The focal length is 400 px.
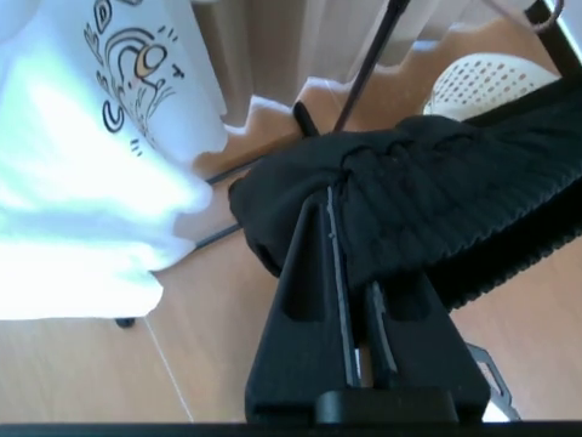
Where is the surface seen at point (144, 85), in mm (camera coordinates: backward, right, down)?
(-551, -197, -181)

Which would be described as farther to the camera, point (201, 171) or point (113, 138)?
point (201, 171)

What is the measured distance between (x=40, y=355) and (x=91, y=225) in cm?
99.9

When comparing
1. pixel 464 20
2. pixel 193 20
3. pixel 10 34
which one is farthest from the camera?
pixel 464 20

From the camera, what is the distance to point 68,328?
3.829ft

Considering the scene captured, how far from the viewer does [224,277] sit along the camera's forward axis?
120.5 cm

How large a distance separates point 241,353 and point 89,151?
0.912m

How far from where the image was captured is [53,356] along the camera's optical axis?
3.788 feet

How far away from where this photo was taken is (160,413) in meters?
1.134

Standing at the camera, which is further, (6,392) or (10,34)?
(6,392)

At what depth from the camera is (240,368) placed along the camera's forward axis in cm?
116.0

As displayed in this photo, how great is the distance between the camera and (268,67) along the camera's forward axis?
1.068 metres

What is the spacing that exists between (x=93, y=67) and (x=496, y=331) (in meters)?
1.298

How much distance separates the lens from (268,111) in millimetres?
1297

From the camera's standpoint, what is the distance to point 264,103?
1293mm

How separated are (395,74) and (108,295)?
4.079 ft

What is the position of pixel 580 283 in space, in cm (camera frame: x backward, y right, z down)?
(-125.9, 98.0, 22.0)

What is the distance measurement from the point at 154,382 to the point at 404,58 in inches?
50.39

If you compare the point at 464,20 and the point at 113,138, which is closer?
the point at 113,138

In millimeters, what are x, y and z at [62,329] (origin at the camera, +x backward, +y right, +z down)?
(-1168, -653, 320)

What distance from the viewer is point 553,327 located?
4.033 feet

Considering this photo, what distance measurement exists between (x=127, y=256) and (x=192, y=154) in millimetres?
474

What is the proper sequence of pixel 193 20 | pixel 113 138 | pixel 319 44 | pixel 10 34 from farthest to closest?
pixel 319 44 → pixel 193 20 → pixel 113 138 → pixel 10 34
